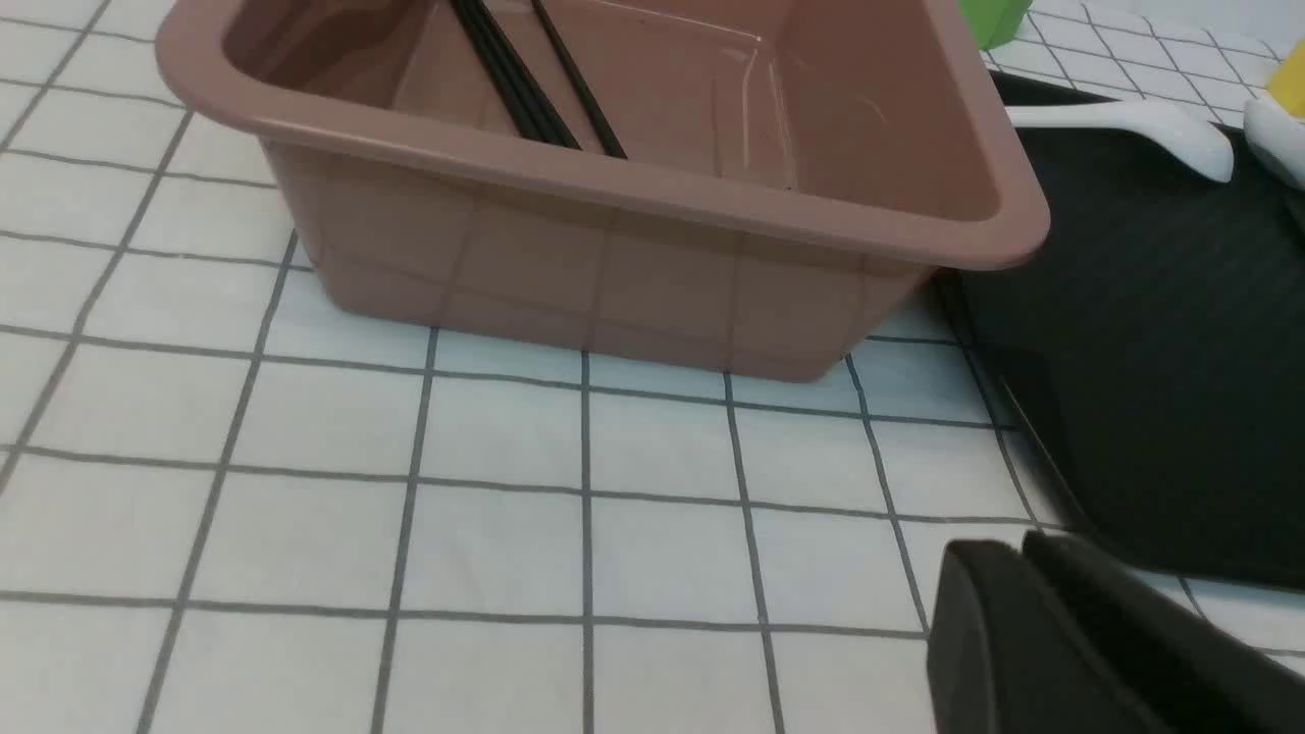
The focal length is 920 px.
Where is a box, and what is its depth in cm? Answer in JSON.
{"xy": [632, 276], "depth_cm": 25.8}
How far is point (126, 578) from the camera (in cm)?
21.6
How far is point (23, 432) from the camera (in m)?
0.234
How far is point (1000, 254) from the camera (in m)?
0.233
